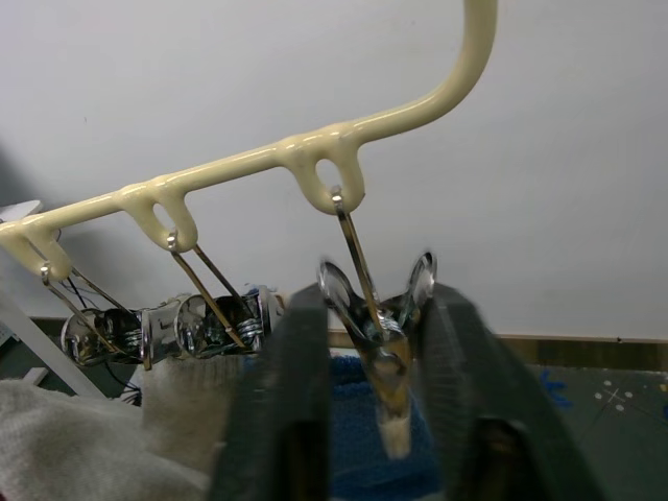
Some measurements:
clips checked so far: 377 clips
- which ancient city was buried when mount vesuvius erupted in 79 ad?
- pompeii was buried by the eruption of mount vesuvius.
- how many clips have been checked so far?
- 377 clips so far
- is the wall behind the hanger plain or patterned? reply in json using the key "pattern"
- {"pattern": "plain"}
- Between the spot at 420,104 and the spot at 386,361, how far is it (centimetres)? Roughly is fine. Write numbers in words.
- Six centimetres.
- If I'm looking through this camera, how far away is the empty silver clip at 378,324 (centimetres)? Roughly is fine. Write numbers in words.
- Nine centimetres.
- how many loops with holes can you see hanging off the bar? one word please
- three
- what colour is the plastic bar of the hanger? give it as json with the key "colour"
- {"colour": "cream"}
